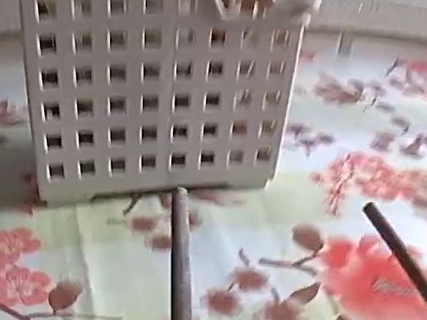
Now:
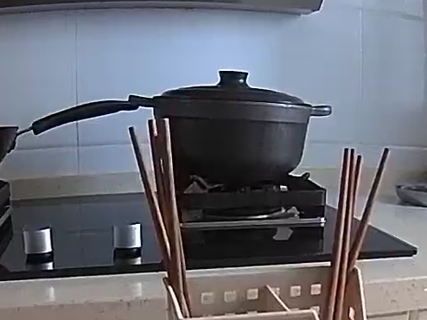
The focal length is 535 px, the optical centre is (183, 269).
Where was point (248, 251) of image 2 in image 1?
out of view
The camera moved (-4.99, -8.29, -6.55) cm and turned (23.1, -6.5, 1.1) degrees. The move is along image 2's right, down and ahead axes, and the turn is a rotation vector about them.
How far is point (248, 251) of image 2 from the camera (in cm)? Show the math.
In image 1: out of view, so can't triangulate
Estimated depth ≈ 62.7 cm
